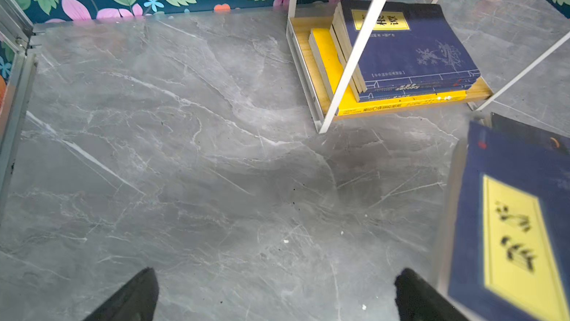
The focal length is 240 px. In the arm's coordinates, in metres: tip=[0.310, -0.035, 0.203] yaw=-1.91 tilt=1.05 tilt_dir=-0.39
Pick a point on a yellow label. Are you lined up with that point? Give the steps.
Yellow label: pixel (521, 272)
Spot straight below the gripper: (264, 301)
Offset right in the picture ≈ 0.124 m
Offset up in the picture ≈ 0.007 m
Picture right, in the arm's axes = (cos(yaw), sin(yaw)) = (cos(-1.91), sin(-1.91)) = (-0.333, -0.943)
Picture up, in the arm's axes = (-sin(yaw), cos(yaw)) = (0.943, -0.333)
Move = offset right × picture right + offset up × picture up = 0.124 × (-0.333, -0.943) + 0.007 × (0.943, -0.333) = (-0.035, -0.119) m
New position = tip + move = (0.310, -0.035) + (-0.035, -0.119) = (0.275, -0.154) m
Distance to move = √((-0.035)² + (-0.119)²) = 0.124 m
Lined up (within 0.02 m)? 0.124 ≥ 0.02, so no
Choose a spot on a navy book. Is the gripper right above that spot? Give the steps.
Navy book: pixel (545, 267)
Spot straight below the gripper: (264, 301)
Offset right in the picture ≈ 0.138 m
Offset up in the picture ≈ 0.008 m
Picture right, in the arm's axes = (cos(yaw), sin(yaw)) = (cos(-1.91), sin(-1.91)) = (-0.333, -0.943)
Picture up, in the arm's axes = (-sin(yaw), cos(yaw)) = (0.943, -0.333)
Move = offset right × picture right + offset up × picture up = 0.138 × (-0.333, -0.943) + 0.008 × (0.943, -0.333) = (-0.038, -0.133) m
New position = tip + move = (0.310, -0.035) + (-0.038, -0.133) = (0.272, -0.168) m
Distance to move = √((-0.038)² + (-0.133)²) = 0.138 m
Lined up (within 0.02 m)? 0.138 ≥ 0.02, so no
